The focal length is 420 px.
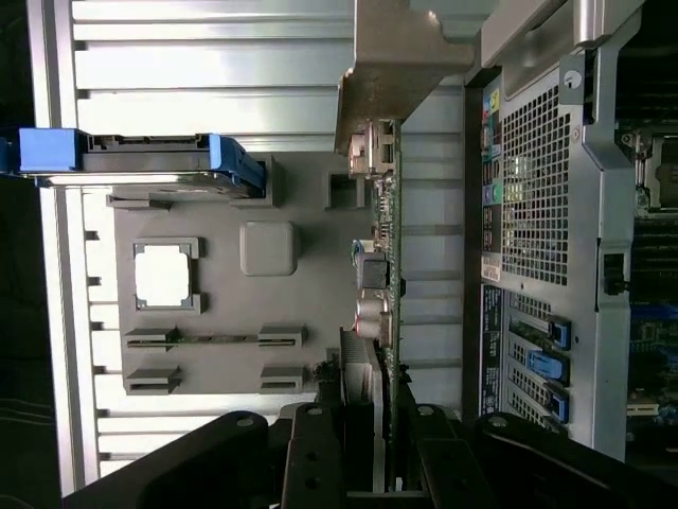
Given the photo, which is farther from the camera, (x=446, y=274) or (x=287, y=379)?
(x=446, y=274)

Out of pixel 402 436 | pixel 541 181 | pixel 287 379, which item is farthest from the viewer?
pixel 287 379

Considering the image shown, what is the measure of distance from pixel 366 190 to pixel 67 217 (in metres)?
0.26

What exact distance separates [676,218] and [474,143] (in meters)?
0.18

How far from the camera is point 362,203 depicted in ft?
1.04

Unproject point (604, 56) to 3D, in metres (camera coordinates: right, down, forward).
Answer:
(0.132, -0.101, 0.205)

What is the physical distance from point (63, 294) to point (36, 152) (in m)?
0.21

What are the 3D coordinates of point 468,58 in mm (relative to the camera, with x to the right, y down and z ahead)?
(27, -41, 86)

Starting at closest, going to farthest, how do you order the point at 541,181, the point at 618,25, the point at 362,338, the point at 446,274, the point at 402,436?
1. the point at 402,436
2. the point at 362,338
3. the point at 618,25
4. the point at 541,181
5. the point at 446,274

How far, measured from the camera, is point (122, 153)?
0.20 m

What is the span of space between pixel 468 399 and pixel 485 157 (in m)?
0.21

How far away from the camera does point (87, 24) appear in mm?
350

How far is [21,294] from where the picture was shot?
48.11 inches

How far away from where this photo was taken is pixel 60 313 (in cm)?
36.5

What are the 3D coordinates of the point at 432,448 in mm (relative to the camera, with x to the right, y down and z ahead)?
(20, 41, 89)

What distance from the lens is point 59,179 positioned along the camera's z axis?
8.20 inches

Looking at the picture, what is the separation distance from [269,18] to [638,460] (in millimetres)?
483

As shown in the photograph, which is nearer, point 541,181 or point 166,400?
point 541,181

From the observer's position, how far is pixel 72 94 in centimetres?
35.2

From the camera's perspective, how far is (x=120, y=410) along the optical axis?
0.38 meters

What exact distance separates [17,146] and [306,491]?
22.4cm

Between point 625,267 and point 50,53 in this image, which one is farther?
point 50,53

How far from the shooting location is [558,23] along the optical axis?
0.764 feet
